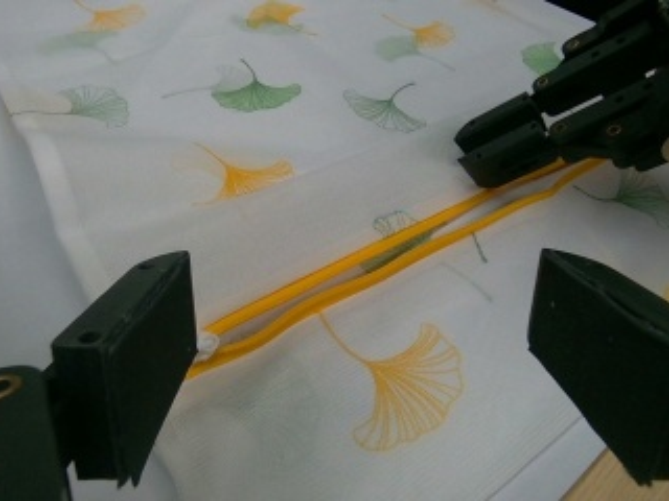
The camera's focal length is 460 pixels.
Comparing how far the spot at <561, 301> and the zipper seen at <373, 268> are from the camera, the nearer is the spot at <561, 301>.
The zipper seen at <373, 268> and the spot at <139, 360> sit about 0.134 meters from each other.
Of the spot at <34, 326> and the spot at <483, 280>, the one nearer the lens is the spot at <34, 326>.
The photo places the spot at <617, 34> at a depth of 0.205 meters.
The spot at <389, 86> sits 0.298 meters from the camera.
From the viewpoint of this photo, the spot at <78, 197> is 0.207 meters away.
